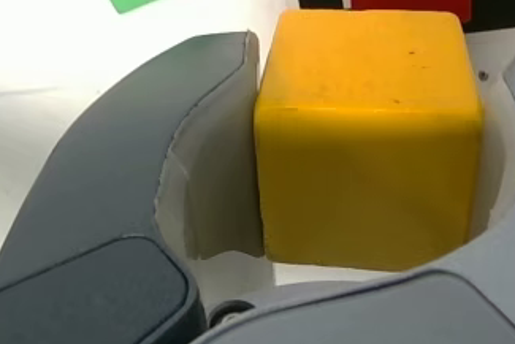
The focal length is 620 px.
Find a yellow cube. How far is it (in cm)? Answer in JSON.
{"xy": [366, 119], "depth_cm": 10.4}
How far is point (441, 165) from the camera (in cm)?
10.5
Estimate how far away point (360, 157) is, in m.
0.11
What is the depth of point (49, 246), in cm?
7.6
